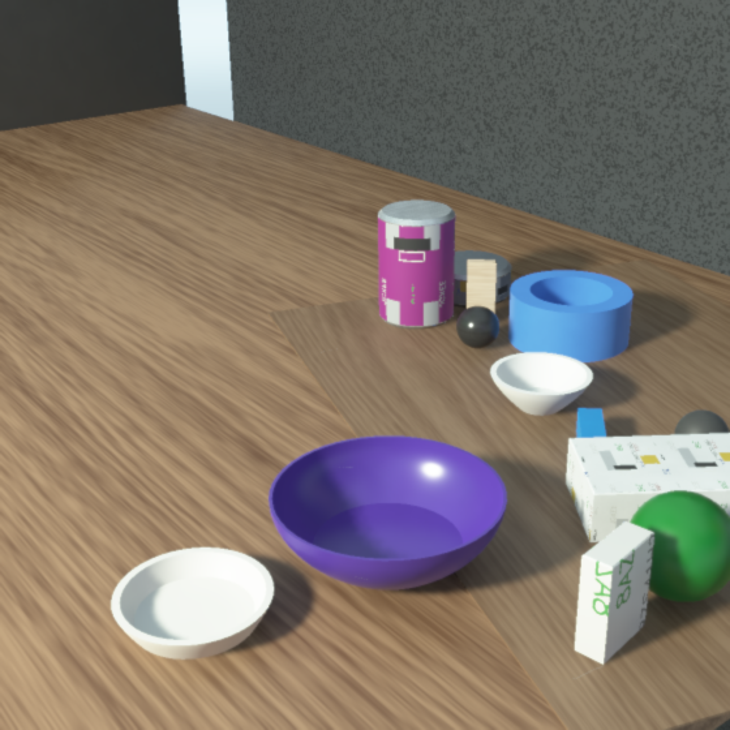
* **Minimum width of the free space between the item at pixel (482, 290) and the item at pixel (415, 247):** 1.3 centimeters
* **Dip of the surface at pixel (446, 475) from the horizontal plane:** 57°
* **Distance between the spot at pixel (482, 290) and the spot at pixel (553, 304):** 9.1 centimeters
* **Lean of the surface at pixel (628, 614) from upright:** 0°
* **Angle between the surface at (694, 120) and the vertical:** 0°
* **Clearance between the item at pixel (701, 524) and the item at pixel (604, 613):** 1.0 centimeters
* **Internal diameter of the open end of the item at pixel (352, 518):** 14.7 centimeters
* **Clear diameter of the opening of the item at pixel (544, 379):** 7.3 centimeters
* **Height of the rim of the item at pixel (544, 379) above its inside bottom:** 2.3 centimeters
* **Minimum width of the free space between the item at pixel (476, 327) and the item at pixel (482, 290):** 3.5 centimeters
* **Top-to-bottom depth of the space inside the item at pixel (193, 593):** 1.4 centimeters
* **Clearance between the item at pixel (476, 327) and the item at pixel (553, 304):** 1.3 centimeters
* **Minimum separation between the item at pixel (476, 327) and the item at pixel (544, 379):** 6.9 centimeters
